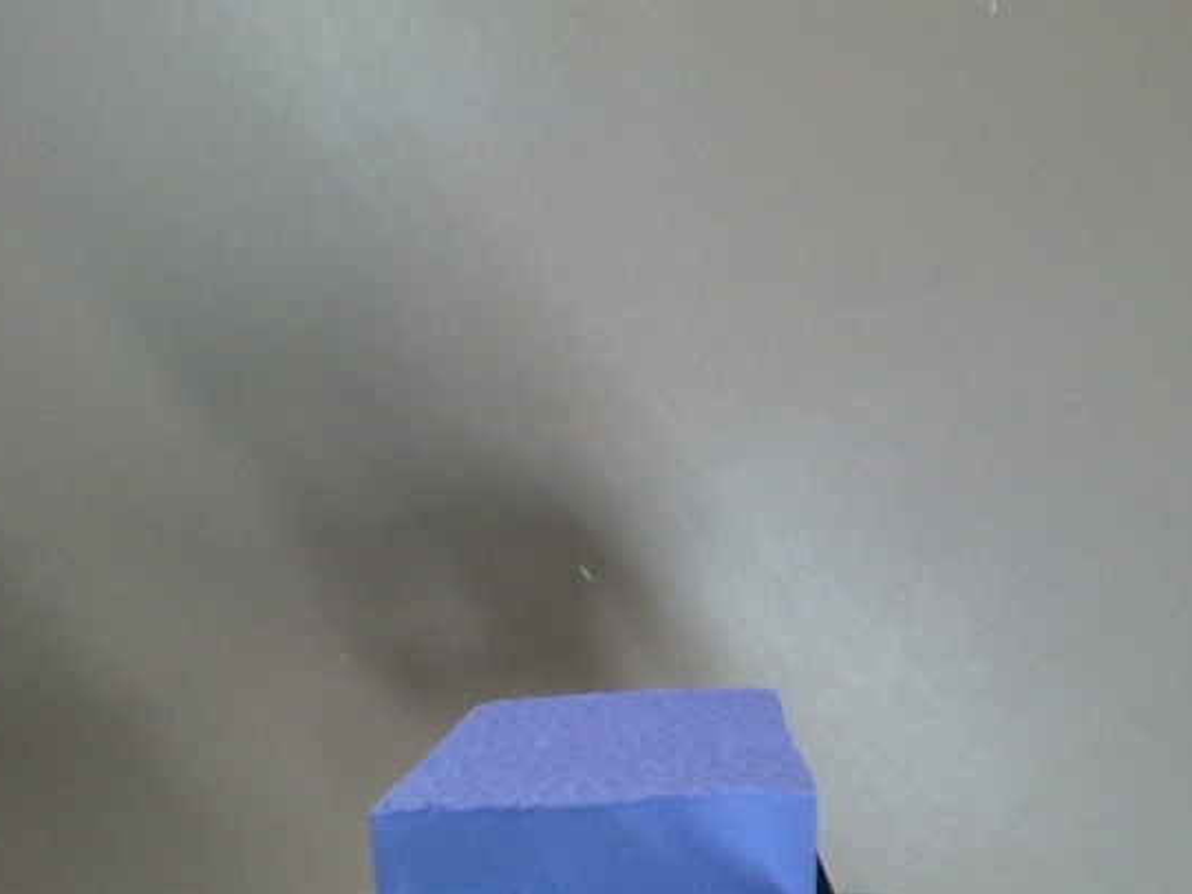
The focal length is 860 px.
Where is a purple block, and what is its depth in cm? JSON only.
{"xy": [594, 859], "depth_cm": 10.9}
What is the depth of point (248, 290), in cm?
27.9
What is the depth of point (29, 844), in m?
0.275
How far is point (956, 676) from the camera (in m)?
0.284
